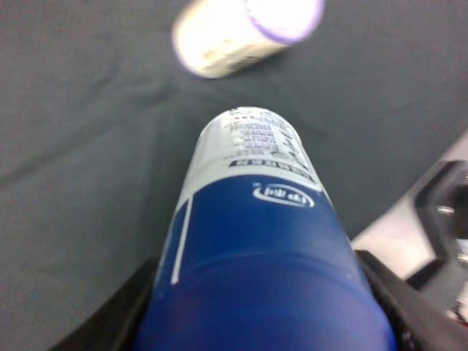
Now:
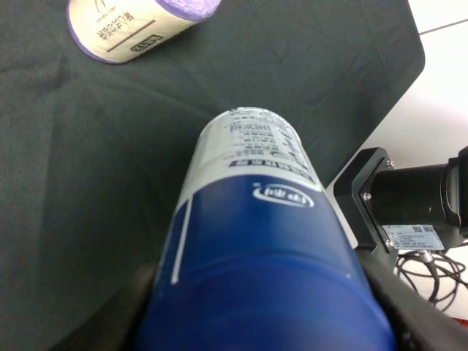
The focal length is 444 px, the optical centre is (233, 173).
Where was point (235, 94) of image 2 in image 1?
[318, 106]
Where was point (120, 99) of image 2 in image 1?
[214, 110]
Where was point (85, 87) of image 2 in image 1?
[186, 100]
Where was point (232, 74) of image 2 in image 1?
[316, 87]
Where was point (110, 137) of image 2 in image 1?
hidden
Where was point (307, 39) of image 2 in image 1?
[393, 52]
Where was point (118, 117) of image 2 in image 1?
hidden
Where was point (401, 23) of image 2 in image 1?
out of view
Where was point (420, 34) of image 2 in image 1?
out of view
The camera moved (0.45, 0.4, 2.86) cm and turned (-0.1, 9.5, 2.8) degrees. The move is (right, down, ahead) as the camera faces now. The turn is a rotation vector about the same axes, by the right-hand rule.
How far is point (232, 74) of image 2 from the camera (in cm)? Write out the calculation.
In image 1: (316, 87)
Lens distortion: small
Corrected for the turn = (316, 87) rotated by (0.1, -9.5, -2.8) degrees = (237, 85)
Disparity in y = 85 - 74 = 11 px
Pixels from centre = 85 - 173 = -88 px
Depth = (focal length × move down - pixels from centre × move ahead) / disparity = (444 × 0.4 - (-88) × 2.86) / 11 = (177.6 - (-251.68)) / 11 = 429.28 / 11 = 39.0 cm
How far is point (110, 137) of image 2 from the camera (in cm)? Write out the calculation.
In image 1: hidden, so can't triangulate
Depth ≈ 30.3 cm
